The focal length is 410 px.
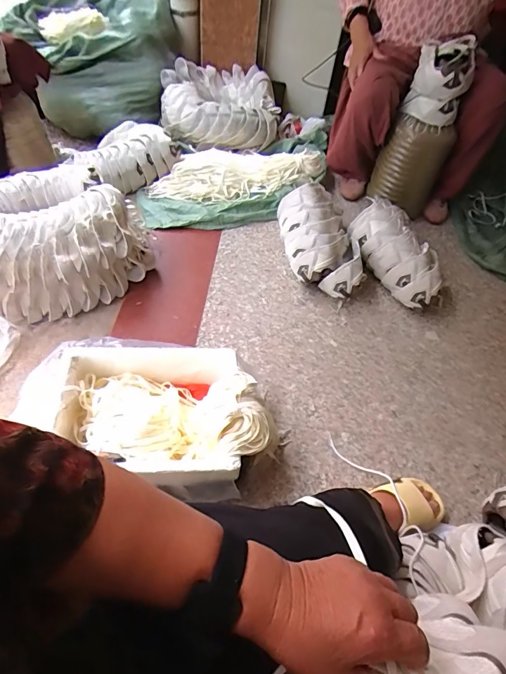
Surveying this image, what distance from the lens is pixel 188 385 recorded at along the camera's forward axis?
2.998 ft

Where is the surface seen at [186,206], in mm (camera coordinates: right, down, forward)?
(-214, -420, 1326)

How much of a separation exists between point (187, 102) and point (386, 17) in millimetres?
657

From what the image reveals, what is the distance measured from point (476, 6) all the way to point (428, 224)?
0.583m

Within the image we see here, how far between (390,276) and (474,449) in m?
0.481

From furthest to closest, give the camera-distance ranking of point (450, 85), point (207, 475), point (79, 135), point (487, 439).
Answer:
point (79, 135), point (450, 85), point (487, 439), point (207, 475)

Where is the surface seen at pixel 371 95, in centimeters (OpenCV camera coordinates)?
(32.0, -65.5, 111.2)

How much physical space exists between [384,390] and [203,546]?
80.0 centimetres

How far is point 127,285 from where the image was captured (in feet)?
3.822

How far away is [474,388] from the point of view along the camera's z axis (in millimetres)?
1032

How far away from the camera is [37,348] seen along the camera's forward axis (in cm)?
107.0

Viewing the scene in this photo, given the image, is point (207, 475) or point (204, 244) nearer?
point (207, 475)

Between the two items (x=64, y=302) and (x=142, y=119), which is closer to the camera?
(x=64, y=302)

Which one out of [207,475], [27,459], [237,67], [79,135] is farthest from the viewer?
[79,135]

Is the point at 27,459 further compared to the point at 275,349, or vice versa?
the point at 275,349

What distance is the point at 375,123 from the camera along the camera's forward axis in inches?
47.05

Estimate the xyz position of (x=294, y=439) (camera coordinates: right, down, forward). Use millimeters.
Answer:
(93, 227, 913)

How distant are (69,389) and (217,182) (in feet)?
2.994

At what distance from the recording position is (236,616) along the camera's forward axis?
284 millimetres

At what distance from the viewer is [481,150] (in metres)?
1.222

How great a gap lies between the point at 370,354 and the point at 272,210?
1.944ft

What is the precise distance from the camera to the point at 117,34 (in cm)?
148.9

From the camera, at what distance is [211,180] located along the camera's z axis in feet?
4.591
